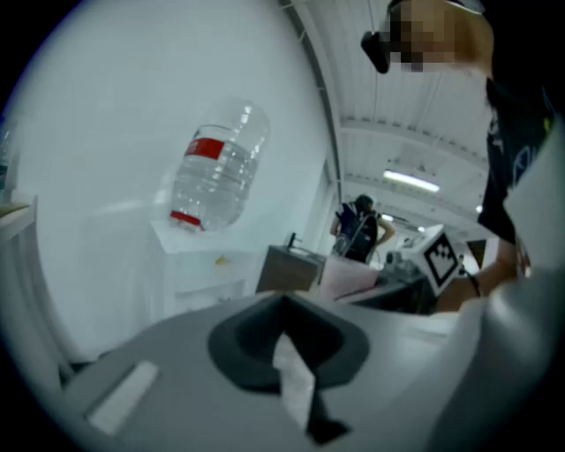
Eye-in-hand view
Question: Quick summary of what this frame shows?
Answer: A tilted fisheye view of a white-walled indoor space, with a big clear water bottle on a white stand, a person close by on the right and another in the background.

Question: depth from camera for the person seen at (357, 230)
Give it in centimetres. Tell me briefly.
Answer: I'd say 91 cm.

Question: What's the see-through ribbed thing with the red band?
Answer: It's a large clear plastic water bottle.

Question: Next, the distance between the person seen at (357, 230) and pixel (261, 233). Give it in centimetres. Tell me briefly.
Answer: I'd say 74 cm.

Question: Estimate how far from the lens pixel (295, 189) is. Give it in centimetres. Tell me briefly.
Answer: Roughly 140 cm from the viewpoint.

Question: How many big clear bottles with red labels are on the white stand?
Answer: Just one

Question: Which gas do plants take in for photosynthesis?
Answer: Carbon dioxide

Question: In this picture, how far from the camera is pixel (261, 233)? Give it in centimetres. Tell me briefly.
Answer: Roughly 107 cm.

